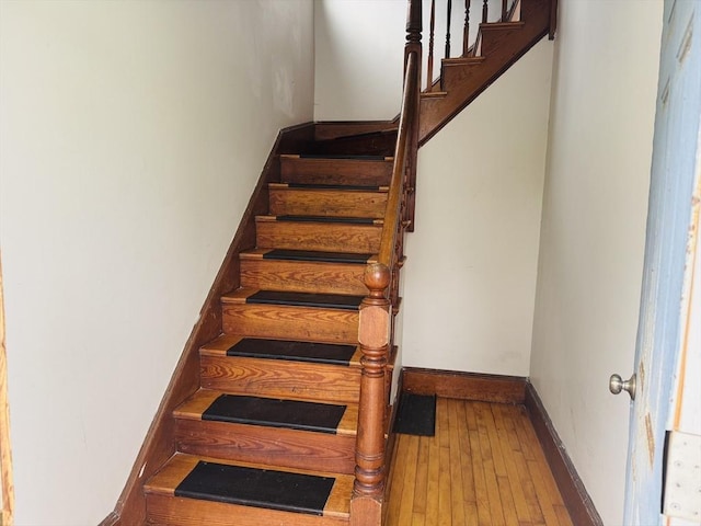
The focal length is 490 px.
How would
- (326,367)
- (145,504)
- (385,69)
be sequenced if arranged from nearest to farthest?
(145,504) < (326,367) < (385,69)

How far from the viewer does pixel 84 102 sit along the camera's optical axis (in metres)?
1.48

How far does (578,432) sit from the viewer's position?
6.75 ft

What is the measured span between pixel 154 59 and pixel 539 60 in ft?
7.33

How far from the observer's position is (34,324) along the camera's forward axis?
1.31 m

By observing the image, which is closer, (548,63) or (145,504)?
(145,504)

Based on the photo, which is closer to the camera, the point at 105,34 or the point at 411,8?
the point at 105,34

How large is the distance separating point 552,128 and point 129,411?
2.62 meters

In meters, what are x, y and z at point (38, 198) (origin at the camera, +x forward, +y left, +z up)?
(1.31, 0.83, 0.17)

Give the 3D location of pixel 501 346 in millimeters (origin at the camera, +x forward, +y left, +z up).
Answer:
(3227, -995, -553)

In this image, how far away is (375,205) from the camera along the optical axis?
10.0 ft

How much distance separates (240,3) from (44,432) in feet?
7.40

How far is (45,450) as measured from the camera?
1.37 m

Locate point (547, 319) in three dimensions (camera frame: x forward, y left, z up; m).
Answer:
(2.76, -1.11, -0.32)

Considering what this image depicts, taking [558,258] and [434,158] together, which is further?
[434,158]

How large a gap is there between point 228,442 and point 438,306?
1.70 meters

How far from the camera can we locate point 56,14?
4.43 ft

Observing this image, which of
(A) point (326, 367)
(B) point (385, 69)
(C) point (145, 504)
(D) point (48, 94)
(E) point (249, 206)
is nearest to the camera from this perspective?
(D) point (48, 94)

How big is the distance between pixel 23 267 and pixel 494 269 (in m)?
2.61

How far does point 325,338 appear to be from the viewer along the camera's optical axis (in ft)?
8.11

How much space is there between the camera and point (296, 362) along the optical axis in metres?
2.25

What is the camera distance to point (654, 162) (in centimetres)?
87

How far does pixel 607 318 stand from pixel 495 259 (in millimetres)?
1429
